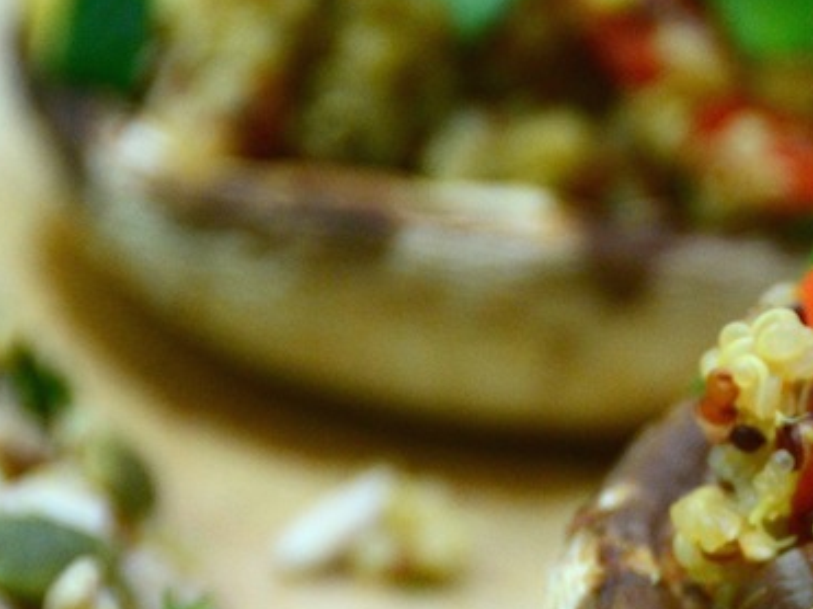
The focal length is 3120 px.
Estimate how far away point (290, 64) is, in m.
0.350
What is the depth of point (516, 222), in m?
0.333
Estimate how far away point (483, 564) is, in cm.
33.4
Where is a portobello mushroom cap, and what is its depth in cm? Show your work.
Location: (406, 277)
Opposite edges: (84, 204), (708, 342)
Apparent span = √((708 - 84)² + (342 - 204)²) = 639 px
True span ≈ 6.9 cm
Distance = focal length · true span / apparent span = 3120 · 6.9 / 639 = 33.7 cm
